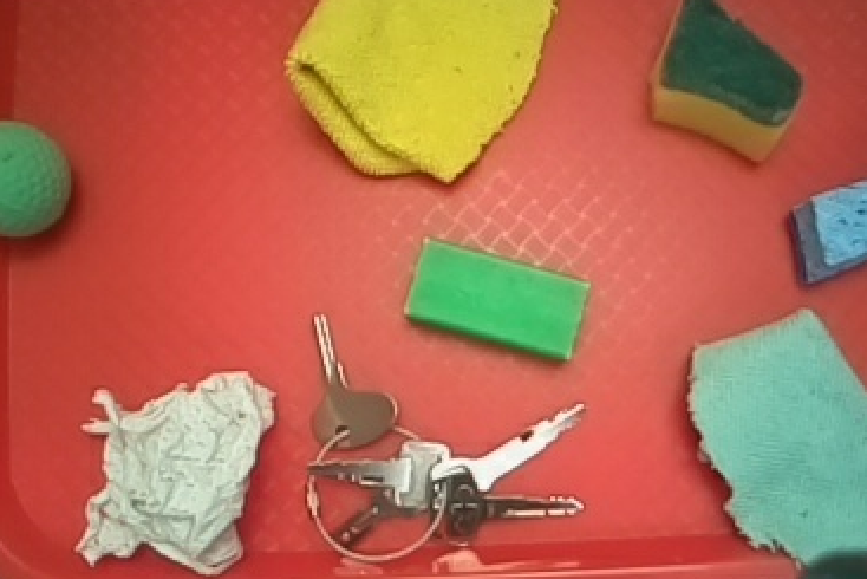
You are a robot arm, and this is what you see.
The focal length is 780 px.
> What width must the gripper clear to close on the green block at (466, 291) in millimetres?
29
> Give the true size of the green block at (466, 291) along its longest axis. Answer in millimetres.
61
